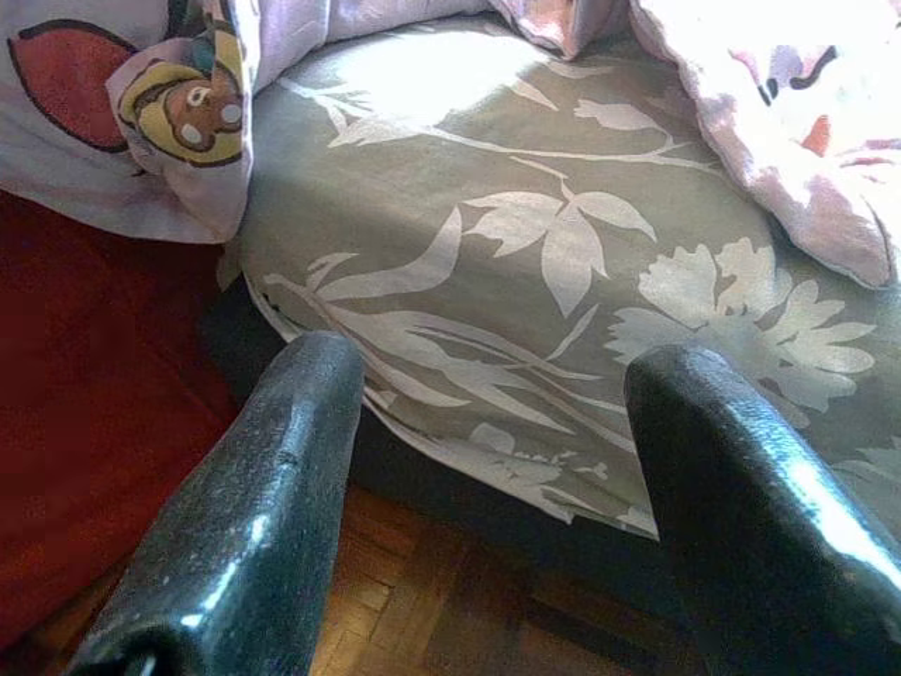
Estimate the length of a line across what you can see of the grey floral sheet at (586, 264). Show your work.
True size ≈ 30.9 cm
Opposite edges: (546, 510), (624, 40)
Size in pixels = √((624 - 546)² + (510 - 40)²) = 476 px
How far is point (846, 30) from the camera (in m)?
0.29
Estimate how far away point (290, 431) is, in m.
0.07
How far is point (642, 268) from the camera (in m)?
0.26
